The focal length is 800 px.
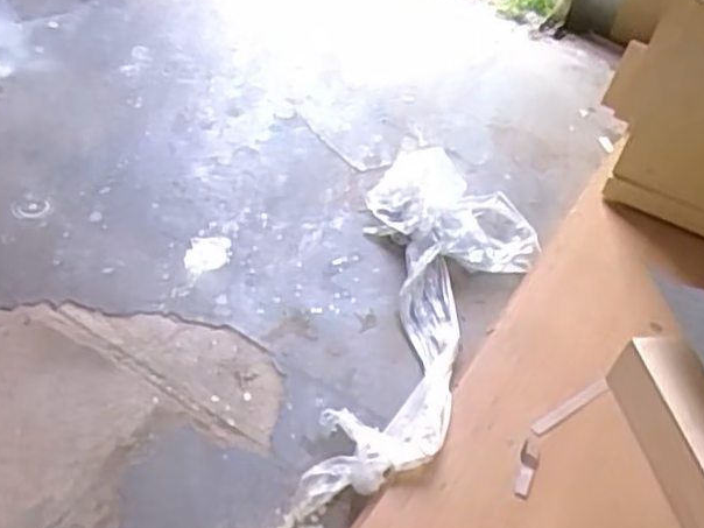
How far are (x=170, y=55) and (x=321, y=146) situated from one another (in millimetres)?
606

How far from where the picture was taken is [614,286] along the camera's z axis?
6.738 feet

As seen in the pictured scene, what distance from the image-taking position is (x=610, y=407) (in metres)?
1.808

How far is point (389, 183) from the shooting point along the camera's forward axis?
2.189 meters

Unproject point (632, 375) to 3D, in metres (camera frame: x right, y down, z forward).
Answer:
(0.494, 0.198, 1.458)

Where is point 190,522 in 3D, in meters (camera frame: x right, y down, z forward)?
(-0.309, 0.496, 1.521)

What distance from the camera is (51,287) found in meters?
1.835

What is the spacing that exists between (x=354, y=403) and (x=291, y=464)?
0.697ft

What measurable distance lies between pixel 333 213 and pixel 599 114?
0.973 metres

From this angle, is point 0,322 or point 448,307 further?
point 448,307

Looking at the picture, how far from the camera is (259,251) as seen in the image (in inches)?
80.91

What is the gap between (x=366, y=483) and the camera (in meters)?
1.583

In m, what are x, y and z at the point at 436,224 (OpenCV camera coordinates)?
(0.216, -0.102, 2.083)

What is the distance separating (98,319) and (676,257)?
144.6 cm

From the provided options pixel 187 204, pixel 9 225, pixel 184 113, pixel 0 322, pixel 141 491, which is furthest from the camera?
pixel 184 113

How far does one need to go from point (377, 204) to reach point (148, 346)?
741 millimetres

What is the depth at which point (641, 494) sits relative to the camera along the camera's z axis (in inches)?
65.25

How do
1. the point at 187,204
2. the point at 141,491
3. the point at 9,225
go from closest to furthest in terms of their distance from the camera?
the point at 141,491
the point at 9,225
the point at 187,204

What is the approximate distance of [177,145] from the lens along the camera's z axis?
2.226 m

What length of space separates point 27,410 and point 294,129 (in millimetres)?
1183

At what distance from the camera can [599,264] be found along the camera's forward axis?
6.901ft

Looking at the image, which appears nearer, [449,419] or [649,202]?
[449,419]

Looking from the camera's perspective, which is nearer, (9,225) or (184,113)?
(9,225)
